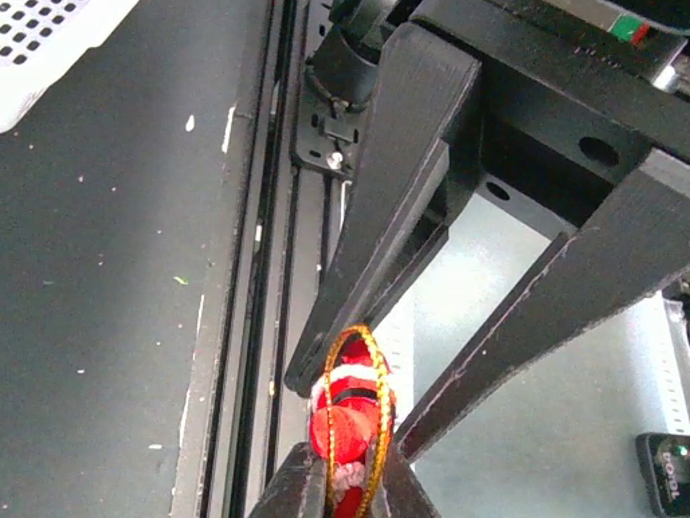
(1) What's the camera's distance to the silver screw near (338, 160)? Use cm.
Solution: 45.6 cm
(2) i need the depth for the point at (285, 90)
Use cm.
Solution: 47.0 cm
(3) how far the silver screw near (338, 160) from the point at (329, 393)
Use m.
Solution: 0.374 m
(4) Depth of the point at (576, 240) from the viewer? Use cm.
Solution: 9.3 cm
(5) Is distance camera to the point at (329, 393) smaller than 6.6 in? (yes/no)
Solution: Yes
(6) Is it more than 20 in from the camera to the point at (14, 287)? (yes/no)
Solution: No
